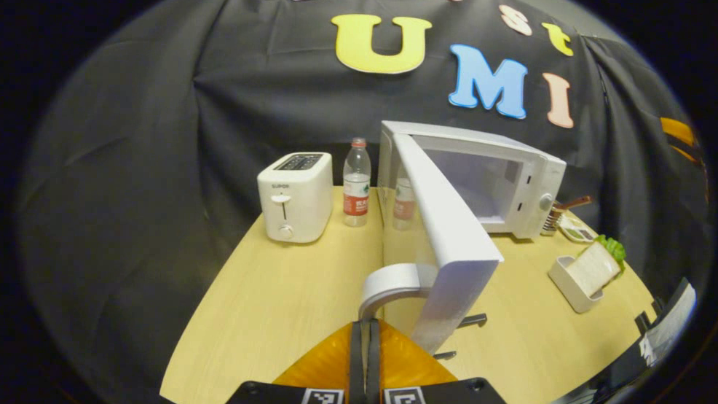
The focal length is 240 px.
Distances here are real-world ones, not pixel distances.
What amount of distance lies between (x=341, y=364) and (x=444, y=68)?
919mm

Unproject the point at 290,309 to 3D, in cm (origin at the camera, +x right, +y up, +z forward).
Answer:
(-11.3, -19.4, 32.7)

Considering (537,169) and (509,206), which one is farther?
(509,206)

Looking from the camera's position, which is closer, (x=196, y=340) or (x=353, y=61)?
(x=196, y=340)

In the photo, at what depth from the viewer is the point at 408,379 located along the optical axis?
6.7cm

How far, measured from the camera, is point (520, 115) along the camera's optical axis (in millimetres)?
734

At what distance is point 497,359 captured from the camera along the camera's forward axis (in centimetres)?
22.3

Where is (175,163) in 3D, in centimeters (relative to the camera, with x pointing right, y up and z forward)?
(-58.1, 15.5, 56.4)

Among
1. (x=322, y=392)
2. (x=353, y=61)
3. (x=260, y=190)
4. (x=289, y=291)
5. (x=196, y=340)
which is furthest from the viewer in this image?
(x=353, y=61)

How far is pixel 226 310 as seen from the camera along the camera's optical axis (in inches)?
11.80

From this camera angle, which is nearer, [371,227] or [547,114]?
[371,227]

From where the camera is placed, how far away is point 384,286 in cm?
12.1

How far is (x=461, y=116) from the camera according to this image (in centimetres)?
75.4

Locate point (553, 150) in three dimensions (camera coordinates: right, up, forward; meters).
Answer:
(0.903, 0.305, 0.783)

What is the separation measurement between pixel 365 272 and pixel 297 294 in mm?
140

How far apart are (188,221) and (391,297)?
76.8 cm

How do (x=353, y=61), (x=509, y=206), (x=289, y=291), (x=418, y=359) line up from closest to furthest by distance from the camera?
(x=418, y=359) < (x=289, y=291) < (x=509, y=206) < (x=353, y=61)

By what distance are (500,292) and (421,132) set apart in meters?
0.39

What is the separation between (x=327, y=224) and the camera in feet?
1.95

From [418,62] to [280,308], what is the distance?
0.87 m

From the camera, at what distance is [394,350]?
3.64 inches

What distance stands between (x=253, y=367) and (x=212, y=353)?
70 millimetres

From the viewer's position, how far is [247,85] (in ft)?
2.03
